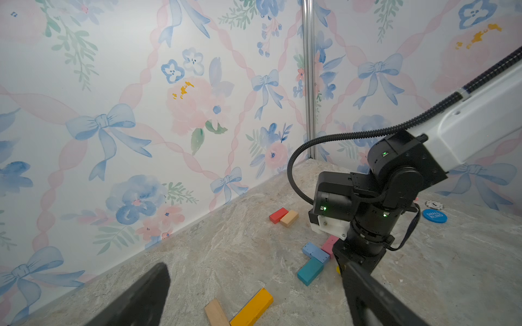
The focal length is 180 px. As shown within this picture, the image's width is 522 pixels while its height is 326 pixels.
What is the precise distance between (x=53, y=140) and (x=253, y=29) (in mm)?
665

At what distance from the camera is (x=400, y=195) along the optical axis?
0.234m

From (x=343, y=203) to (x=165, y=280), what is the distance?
263mm

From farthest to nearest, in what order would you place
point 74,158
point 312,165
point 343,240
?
point 312,165 > point 74,158 > point 343,240

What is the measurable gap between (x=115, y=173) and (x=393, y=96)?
91.3 centimetres

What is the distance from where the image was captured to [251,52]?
27.04 inches

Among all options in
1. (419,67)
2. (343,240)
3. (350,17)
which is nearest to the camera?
(343,240)

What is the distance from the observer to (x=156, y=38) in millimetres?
504

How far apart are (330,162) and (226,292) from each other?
77.5 centimetres

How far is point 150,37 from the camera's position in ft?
1.628

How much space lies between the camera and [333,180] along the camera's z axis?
11.32 inches

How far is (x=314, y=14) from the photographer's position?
2.491ft

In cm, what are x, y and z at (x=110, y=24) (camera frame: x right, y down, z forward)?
(-35.7, -32.3, 44.3)

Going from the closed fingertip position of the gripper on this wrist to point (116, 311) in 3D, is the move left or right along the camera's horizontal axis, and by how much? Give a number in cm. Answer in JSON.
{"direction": "left", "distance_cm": 4.9}

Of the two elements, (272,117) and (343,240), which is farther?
(272,117)

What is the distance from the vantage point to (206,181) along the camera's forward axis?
679 mm

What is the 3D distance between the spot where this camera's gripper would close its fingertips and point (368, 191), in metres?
0.231

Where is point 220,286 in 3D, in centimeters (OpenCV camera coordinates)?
(-8.6, 26.6, 42.9)

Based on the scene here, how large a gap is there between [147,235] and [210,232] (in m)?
0.206

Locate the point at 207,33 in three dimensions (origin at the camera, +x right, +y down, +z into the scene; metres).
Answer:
(-0.161, -0.394, 0.578)

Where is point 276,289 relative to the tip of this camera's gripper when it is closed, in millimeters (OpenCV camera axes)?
(41, 205, 309)

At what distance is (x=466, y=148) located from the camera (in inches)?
8.13

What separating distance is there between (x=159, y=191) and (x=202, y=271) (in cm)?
27.7

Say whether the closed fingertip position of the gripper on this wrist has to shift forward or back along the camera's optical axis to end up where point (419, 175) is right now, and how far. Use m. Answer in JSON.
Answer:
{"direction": "forward", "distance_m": 0.121}

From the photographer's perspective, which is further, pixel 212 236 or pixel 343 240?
pixel 212 236

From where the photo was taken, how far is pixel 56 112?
1.380ft

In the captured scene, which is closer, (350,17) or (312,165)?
(350,17)
